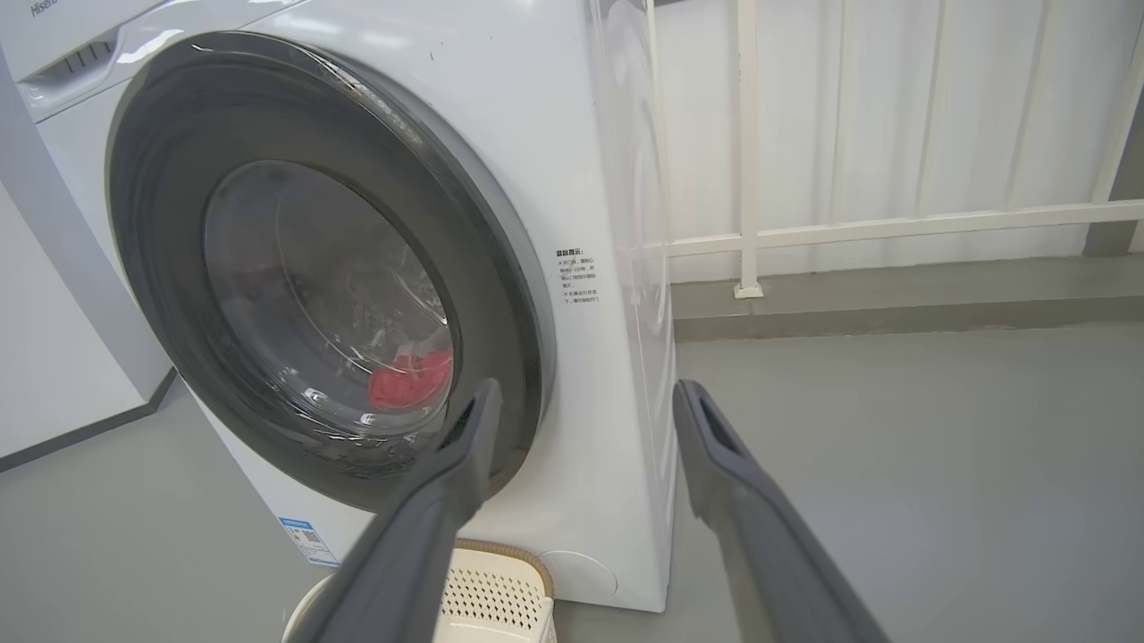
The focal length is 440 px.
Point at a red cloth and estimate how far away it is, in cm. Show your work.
Position in the image: (403, 385)
Opposite edges: (408, 354), (414, 406)
Size in the image = sqrt((414 - 408)^2 + (406 - 354)^2) = 52 px
Actual size: about 6.3 cm
Distance = focal length * actual size / size in the image = 440 * 6.3 / 52 = 53.3 cm
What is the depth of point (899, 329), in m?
0.948
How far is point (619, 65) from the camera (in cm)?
34.4
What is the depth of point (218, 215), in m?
0.414
